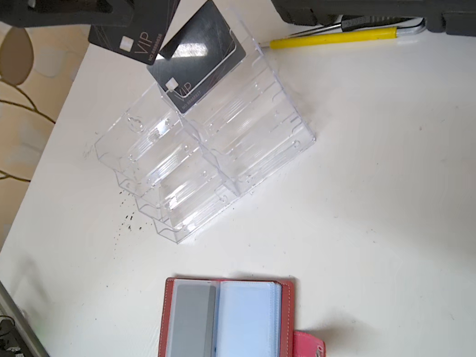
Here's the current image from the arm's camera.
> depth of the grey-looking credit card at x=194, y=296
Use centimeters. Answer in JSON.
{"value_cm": 32.6}
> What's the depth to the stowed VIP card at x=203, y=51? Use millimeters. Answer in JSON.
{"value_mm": 277}
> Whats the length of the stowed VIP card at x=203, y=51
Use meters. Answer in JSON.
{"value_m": 0.079}
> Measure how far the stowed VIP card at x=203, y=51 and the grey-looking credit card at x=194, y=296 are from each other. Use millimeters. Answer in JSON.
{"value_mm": 223}
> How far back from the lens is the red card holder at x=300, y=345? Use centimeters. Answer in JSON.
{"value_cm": 26.2}
